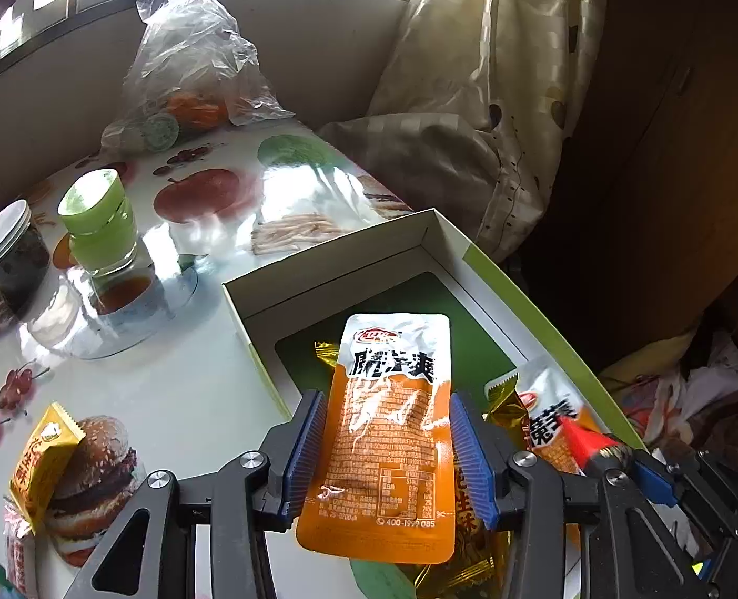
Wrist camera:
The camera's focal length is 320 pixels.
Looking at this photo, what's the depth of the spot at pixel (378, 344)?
147 millimetres.
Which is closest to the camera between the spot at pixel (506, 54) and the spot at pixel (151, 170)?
The spot at pixel (151, 170).
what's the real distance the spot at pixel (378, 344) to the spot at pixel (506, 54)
506 millimetres.
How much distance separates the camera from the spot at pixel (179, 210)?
232 millimetres.
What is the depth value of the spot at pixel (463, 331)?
198 millimetres.
